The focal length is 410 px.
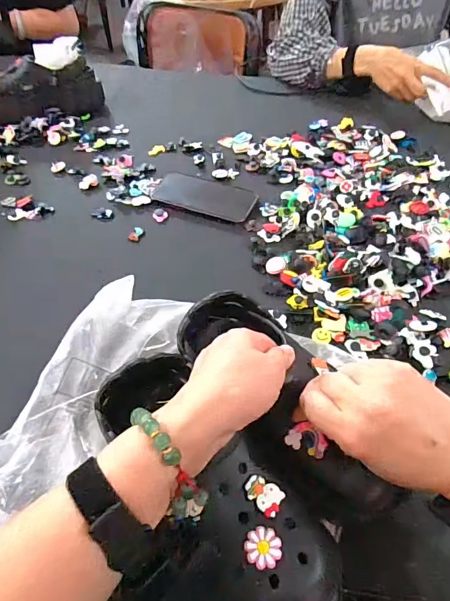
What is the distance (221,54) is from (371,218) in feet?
7.728

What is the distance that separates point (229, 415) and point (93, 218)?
0.457 metres

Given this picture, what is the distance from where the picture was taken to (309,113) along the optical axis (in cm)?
85.7

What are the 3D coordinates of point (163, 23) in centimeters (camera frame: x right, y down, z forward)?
(-34.0, -153.1, 225.4)

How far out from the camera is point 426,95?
0.784m

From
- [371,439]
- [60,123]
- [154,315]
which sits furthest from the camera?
[60,123]

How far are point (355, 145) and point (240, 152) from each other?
0.209 m

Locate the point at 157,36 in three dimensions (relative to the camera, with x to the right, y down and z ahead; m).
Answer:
(-0.381, -1.488, 2.303)

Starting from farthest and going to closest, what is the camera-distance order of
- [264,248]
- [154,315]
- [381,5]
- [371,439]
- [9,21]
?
1. [9,21]
2. [381,5]
3. [264,248]
4. [154,315]
5. [371,439]

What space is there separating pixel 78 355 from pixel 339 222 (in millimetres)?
400

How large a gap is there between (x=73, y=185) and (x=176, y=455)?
0.563 meters

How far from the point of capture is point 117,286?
1.565 ft

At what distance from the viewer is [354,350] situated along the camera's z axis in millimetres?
465

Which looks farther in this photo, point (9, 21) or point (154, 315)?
point (9, 21)

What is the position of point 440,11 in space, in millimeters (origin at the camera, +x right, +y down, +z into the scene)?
(522, -698, 987)

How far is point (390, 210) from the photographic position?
0.634 metres

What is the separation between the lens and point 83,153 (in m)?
0.737

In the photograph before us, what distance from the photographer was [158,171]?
702mm

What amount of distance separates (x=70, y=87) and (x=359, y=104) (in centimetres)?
59.4

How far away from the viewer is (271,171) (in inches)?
27.35

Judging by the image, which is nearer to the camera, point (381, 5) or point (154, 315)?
point (154, 315)

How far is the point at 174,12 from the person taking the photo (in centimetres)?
225.3

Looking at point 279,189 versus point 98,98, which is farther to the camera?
point 98,98
